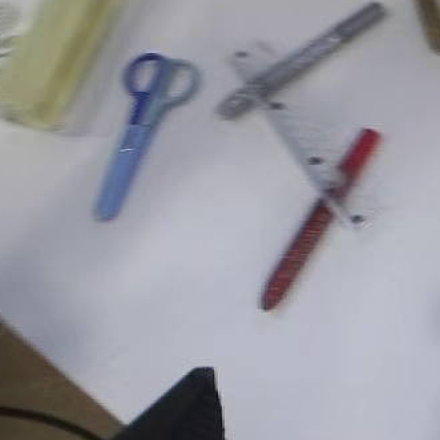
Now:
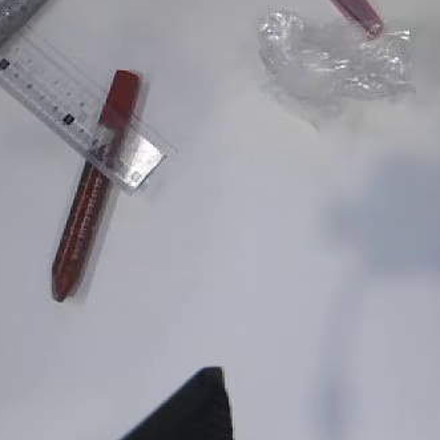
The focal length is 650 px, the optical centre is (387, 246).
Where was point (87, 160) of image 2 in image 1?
[319, 196]
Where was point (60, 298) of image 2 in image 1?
[264, 308]
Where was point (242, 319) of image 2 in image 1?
[418, 368]
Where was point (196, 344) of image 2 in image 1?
[371, 380]
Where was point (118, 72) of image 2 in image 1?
[364, 130]
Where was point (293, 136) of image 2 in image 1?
out of view
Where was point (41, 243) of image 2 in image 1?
[265, 257]
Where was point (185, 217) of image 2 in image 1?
[390, 263]
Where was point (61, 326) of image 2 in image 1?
[262, 332]
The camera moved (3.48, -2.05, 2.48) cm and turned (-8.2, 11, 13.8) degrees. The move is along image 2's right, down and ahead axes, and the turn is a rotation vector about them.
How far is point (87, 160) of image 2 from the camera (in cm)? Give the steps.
Match in image 1: (319, 196)
Lens distortion: small
With the camera's turn undone = (319, 196) rotated by (8.2, -11, -13.8) degrees = (164, 132)
Shift in x = 164 - 87 = 77 px
Pixels from centre = 164 - 387 = -223 px
Depth = (focal length × move right - pixels from centre × move ahead) / shift = (650 × 3.48 - (-223) × 2.48) / 77 = (2262 - (-553.04)) / 77 = 2815.04 / 77 = 36.6 cm
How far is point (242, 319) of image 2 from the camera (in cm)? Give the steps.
Match in image 1: (418, 368)
Lens distortion: small
With the camera's turn undone = (418, 368) rotated by (8.2, -11, -13.8) degrees = (311, 279)
Shift in x = 311 - 242 = 69 px
Pixels from centre = 311 - 387 = -76 px
Depth = (focal length × move right - pixels from centre × move ahead) / shift = (650 × 3.48 - (-76) × 2.48) / 69 = (2262 - (-188.48)) / 69 = 2450.48 / 69 = 35.5 cm
